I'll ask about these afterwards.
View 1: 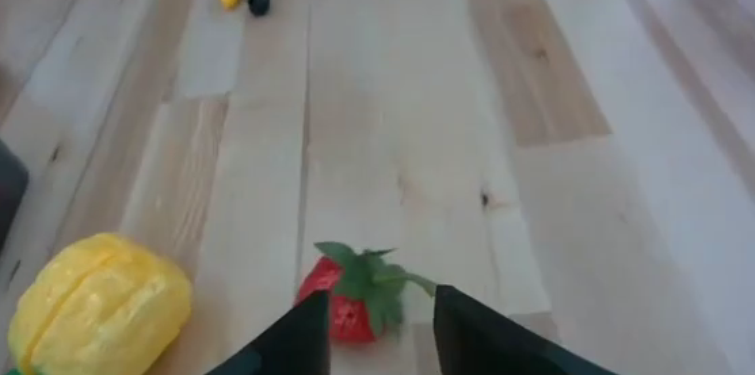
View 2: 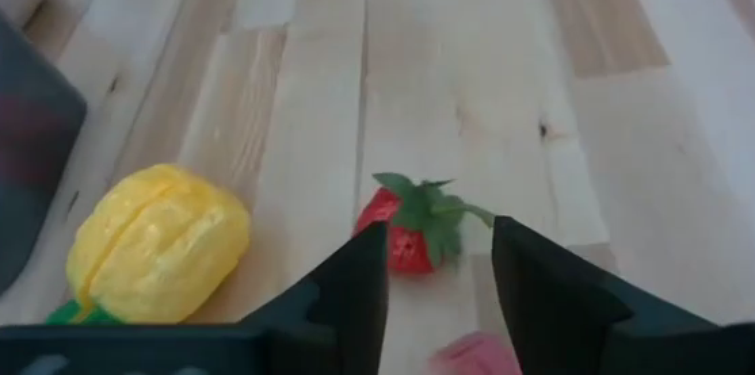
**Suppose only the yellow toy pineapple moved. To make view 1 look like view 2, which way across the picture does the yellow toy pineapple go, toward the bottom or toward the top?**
Toward the top.

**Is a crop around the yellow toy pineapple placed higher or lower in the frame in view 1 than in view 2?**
Lower.

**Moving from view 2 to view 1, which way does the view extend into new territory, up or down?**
Up.

